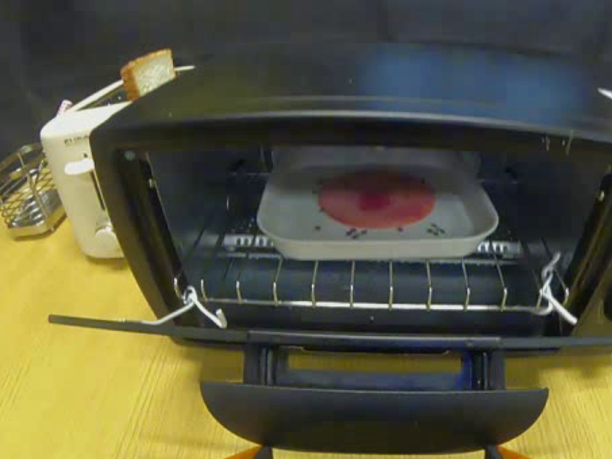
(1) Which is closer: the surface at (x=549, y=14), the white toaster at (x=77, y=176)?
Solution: The white toaster at (x=77, y=176) is in front.
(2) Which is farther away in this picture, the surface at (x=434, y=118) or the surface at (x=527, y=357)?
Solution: That's the surface at (x=527, y=357).
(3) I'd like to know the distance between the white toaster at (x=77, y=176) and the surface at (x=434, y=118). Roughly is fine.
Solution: Just about 30 centimetres.
